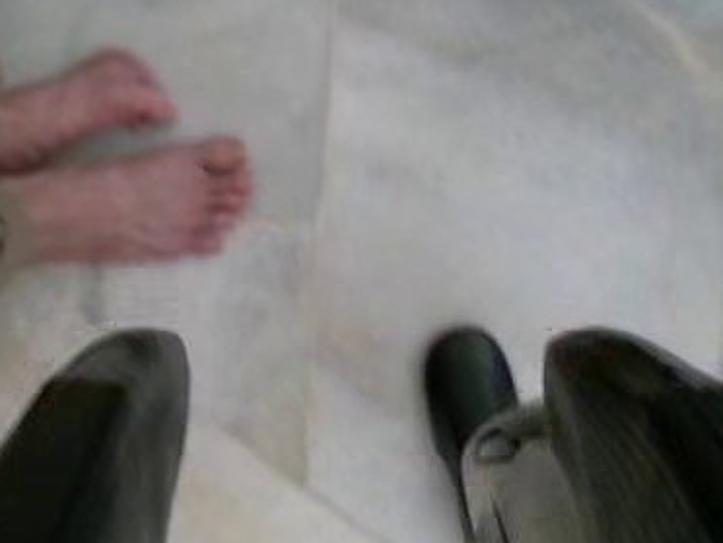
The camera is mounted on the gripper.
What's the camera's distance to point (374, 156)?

66.6 centimeters or so.

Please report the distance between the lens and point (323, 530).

Approximately 64.8 centimeters.

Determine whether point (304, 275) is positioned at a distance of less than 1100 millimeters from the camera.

Yes.

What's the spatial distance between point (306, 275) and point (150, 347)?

Around 57.6 centimeters.

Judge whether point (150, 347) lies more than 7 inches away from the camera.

No.

